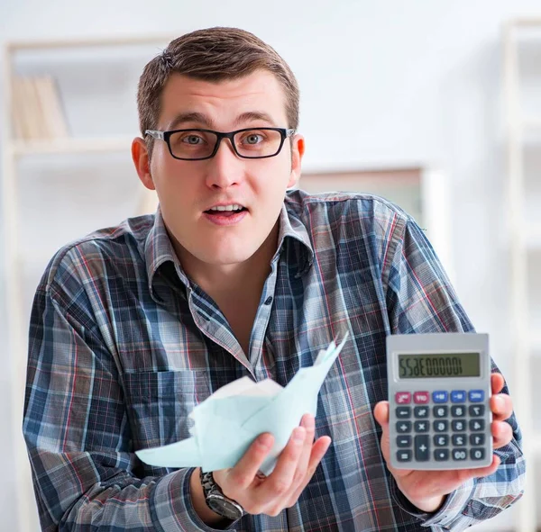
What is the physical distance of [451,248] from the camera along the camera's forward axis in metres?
3.07

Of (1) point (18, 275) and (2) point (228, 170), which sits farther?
(1) point (18, 275)

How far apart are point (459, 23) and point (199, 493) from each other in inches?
102

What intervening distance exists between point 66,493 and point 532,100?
8.46 feet

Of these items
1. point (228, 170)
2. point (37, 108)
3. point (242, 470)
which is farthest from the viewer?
point (37, 108)

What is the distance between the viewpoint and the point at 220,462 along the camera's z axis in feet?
2.82

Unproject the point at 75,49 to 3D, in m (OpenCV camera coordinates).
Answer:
(-0.79, -0.88, 3.08)

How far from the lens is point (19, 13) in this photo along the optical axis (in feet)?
10.1

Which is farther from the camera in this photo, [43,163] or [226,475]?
[43,163]

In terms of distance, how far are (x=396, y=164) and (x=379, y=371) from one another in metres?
2.00

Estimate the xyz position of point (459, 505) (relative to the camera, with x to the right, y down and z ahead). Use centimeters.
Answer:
(26, 33, 103)

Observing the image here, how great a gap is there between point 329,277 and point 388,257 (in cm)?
10

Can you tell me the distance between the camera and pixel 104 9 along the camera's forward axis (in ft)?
10.1

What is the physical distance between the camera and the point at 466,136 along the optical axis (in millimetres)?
3072

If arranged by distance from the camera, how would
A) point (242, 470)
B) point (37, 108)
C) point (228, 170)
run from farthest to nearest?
point (37, 108)
point (228, 170)
point (242, 470)

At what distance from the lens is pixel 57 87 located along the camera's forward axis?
291cm

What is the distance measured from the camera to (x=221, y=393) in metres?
0.81

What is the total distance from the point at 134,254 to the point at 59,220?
6.31 feet

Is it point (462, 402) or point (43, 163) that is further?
point (43, 163)

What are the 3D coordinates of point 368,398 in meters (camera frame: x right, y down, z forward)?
(0.16, 0.21, 1.21)

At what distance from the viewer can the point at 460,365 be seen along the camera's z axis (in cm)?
93

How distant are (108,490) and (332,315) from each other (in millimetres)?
435

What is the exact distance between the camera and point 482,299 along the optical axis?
307 centimetres
